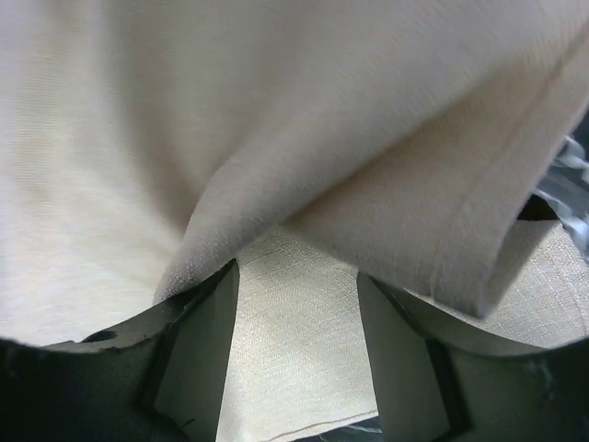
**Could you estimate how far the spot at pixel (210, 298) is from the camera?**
4.2 in

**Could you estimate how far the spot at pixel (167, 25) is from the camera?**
3.9 in

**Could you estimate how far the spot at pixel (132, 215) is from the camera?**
5.8 in

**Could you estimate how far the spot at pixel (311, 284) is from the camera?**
6.3 in

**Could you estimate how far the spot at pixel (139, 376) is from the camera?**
2.4 in

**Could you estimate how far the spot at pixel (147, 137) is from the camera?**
4.8 in

